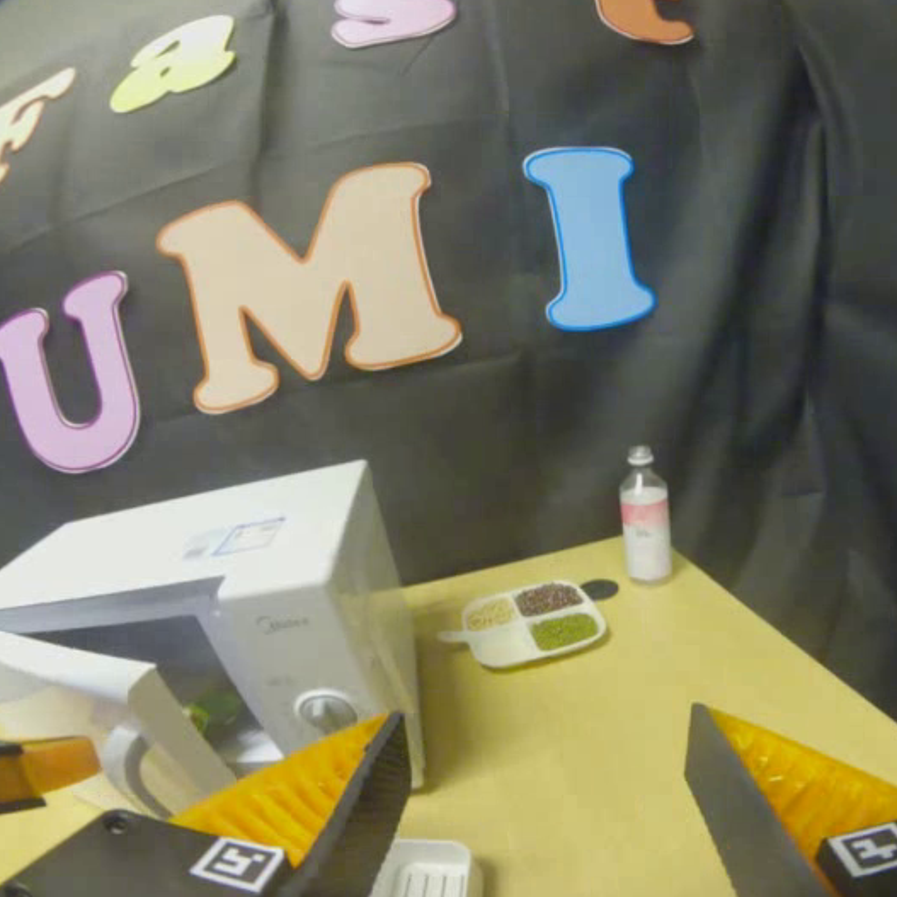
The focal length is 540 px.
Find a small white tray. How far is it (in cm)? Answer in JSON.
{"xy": [502, 645], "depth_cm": 57.3}
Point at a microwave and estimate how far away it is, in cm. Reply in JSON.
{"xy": [237, 577], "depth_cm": 30.2}
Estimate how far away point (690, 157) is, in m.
0.623
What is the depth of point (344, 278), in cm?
59.4
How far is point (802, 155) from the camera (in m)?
0.630
